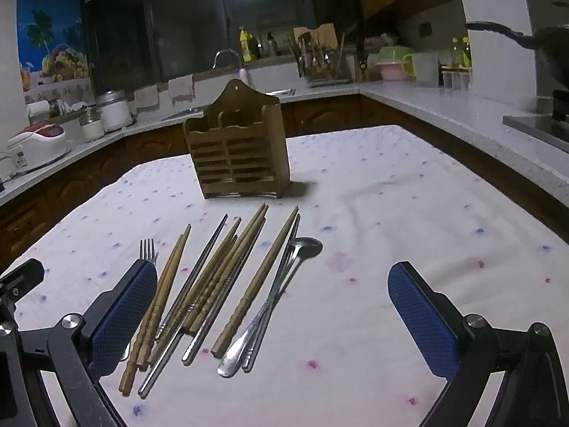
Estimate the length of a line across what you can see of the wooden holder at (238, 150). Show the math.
Real span ≈ 18.7 cm
Edge pixels: (227, 83), (243, 194)
Apparent span = √((243 - 227)² + (194 - 83)²) = 112 px
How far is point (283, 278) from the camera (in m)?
0.250
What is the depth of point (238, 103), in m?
0.448
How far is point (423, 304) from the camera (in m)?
0.074
